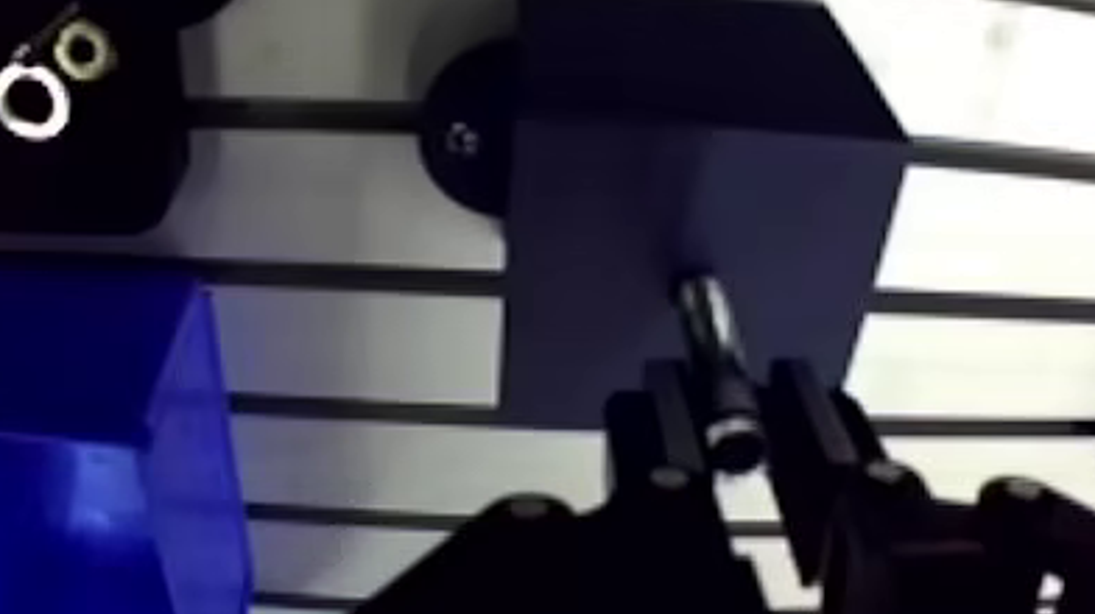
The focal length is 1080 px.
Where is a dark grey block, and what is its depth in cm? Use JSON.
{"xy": [710, 143], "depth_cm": 18.9}
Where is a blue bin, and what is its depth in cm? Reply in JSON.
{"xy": [15, 431], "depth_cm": 22.6}
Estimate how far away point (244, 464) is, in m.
0.338
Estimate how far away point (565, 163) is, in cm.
19.1
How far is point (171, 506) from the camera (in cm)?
25.3
